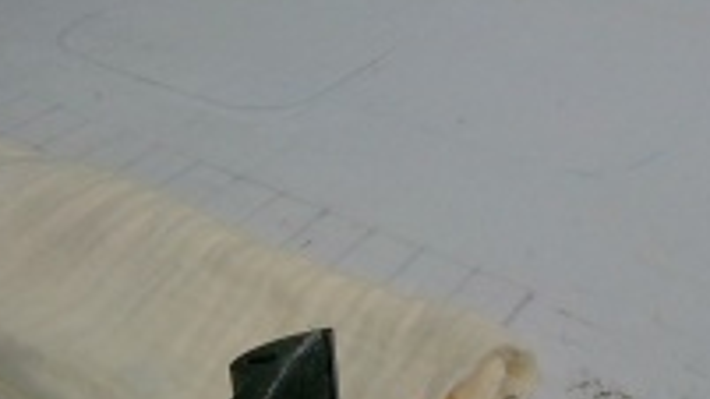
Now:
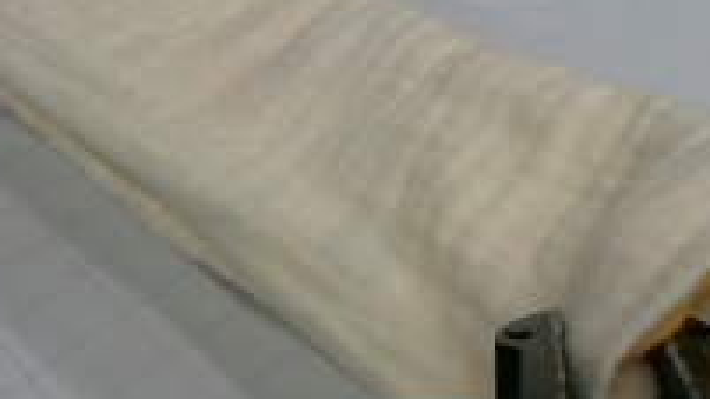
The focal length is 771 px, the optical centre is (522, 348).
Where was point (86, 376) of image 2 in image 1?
out of view
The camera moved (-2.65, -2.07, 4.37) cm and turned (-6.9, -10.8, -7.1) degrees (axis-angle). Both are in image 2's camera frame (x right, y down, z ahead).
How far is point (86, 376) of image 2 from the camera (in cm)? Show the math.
Same point in image 1: out of view, so can't triangulate
Depth by eye ~ 16.5 cm
